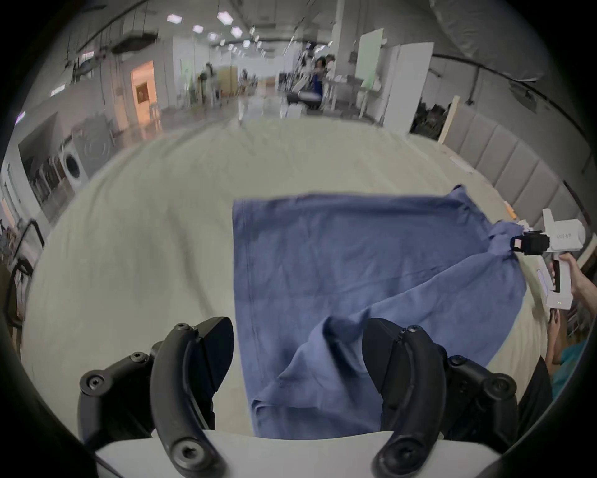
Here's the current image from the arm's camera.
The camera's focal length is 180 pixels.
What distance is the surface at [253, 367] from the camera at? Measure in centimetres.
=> ~13 cm
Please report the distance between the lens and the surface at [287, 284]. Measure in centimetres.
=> ~18 cm
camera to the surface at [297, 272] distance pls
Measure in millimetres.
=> ~195 mm
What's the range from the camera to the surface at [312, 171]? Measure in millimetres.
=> ~336 mm
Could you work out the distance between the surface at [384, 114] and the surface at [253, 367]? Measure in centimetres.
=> ~391 cm
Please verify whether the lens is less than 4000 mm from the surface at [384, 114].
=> yes
